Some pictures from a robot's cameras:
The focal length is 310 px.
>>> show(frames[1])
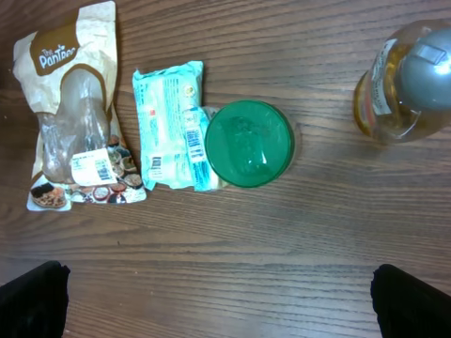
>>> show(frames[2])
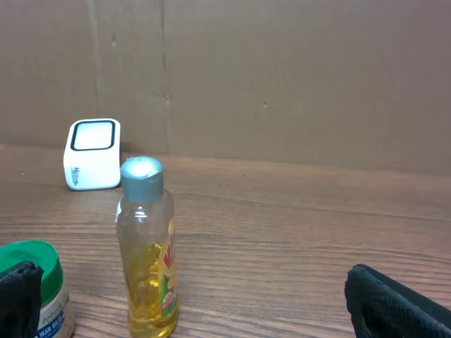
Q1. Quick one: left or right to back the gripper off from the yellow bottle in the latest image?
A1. right

